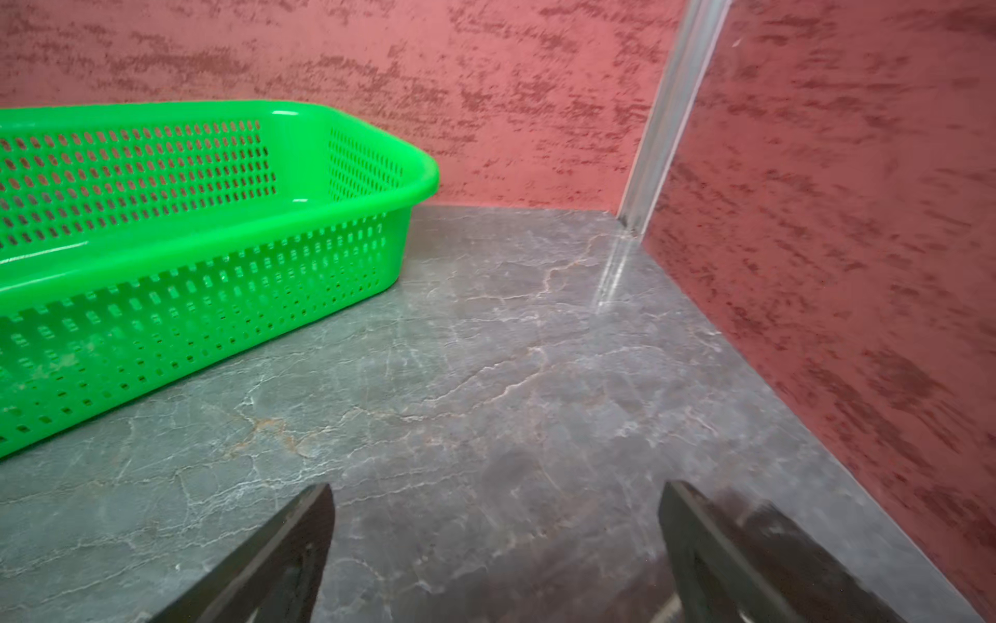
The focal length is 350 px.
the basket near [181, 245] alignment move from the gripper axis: 140mm left, 41mm up
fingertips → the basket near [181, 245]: 170mm
